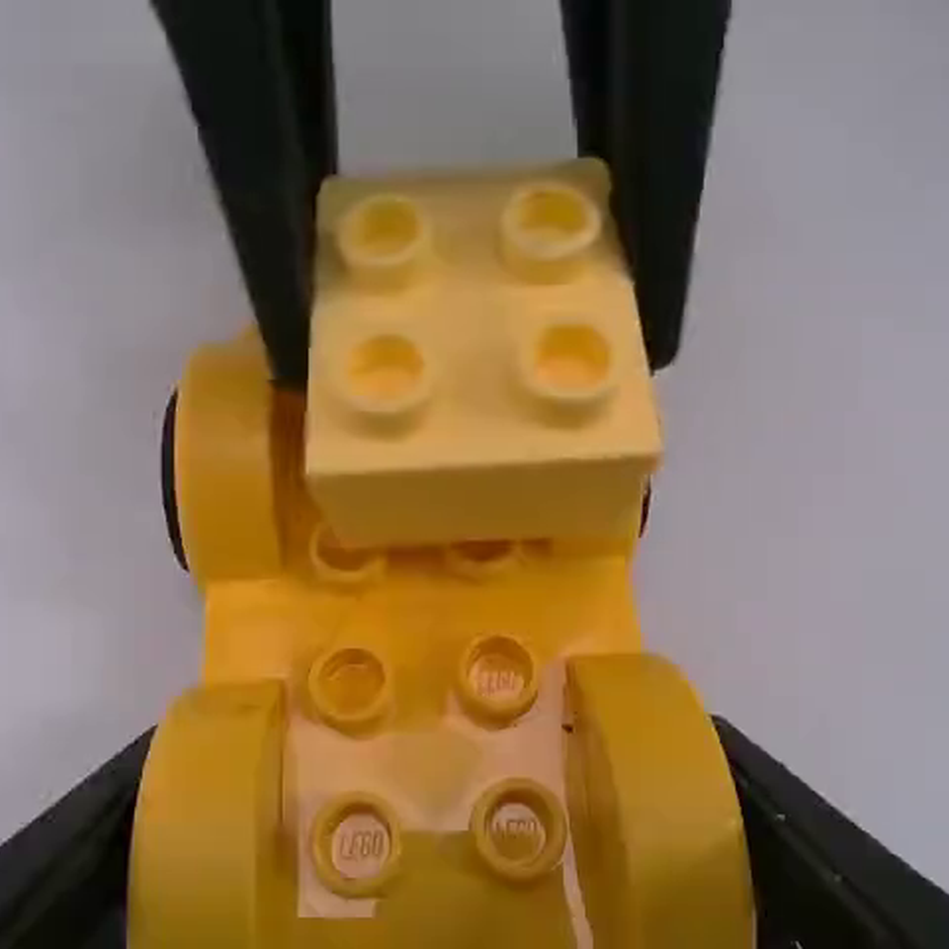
Lining up the fingers on the pale yellow block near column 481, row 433 means moving them 0.1 in right and 1.8 in up.
